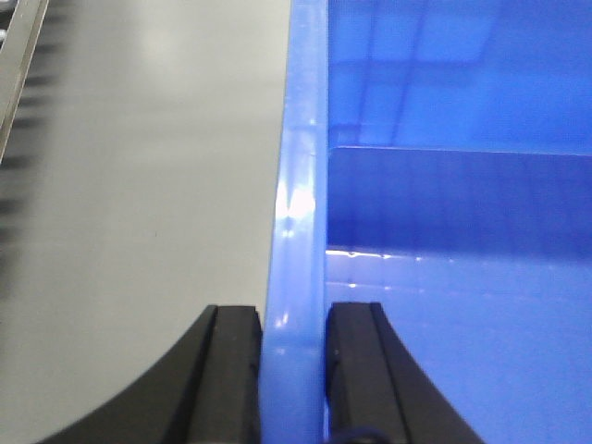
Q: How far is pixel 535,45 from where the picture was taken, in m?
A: It's 0.258 metres away.
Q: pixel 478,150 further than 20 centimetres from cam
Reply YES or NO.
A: YES
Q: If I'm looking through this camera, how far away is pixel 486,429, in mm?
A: I'd say 248 millimetres.
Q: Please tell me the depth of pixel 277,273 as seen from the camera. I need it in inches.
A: Around 5.2 inches.
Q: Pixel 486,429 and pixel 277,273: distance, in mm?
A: My estimate is 190 millimetres.
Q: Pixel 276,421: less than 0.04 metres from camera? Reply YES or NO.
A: NO
